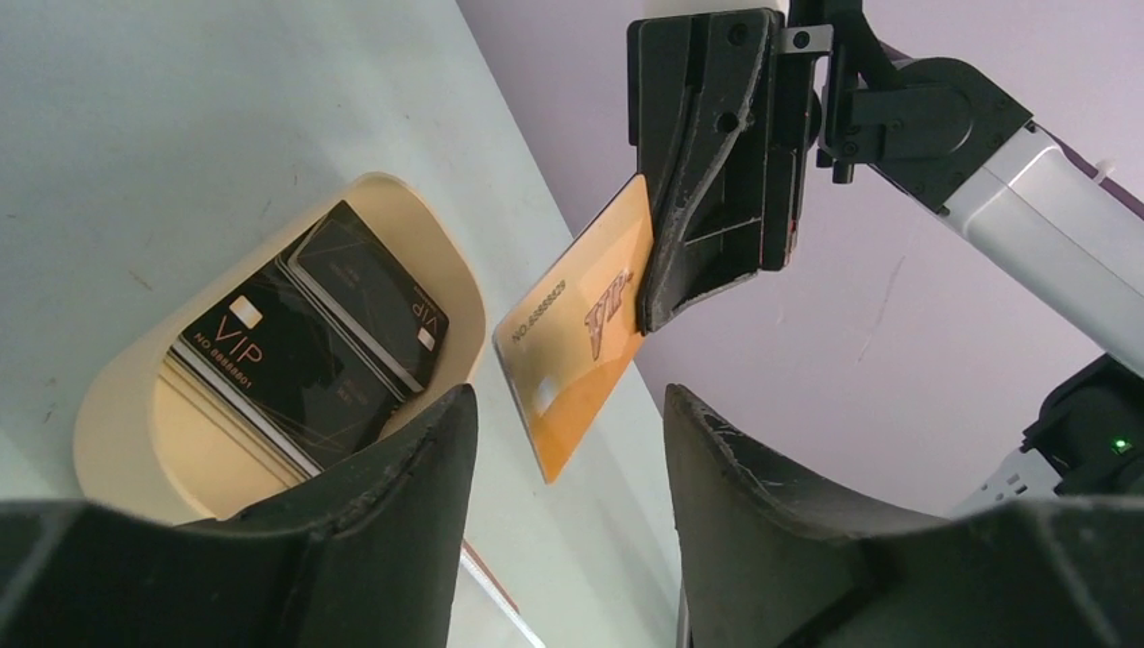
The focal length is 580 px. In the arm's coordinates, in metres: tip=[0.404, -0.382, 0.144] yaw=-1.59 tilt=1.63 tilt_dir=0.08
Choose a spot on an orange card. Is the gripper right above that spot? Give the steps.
Orange card: at (565, 338)
Spot straight below the gripper: (557, 399)
Offset right in the image ~ -0.006 m
Offset up in the image ~ 0.013 m
Image right, in the arm's axes = (cos(yaw), sin(yaw)) = (cos(-1.59), sin(-1.59)) = (-0.019, -1.000)
Image up, in the arm's axes = (-sin(yaw), cos(yaw)) = (1.000, -0.019)
Move = offset right * image right + offset up * image up = -0.006 * (-0.019, -1.000) + 0.013 * (1.000, -0.019) = (0.013, 0.006) m
New position = tip + move = (0.404, -0.382) + (0.013, 0.006) = (0.417, -0.376) m
Distance to move = sqrt(0.013**2 + 0.006**2) = 0.014 m
Lined up (within 0.02 m)? 0.014 < 0.02, so yes
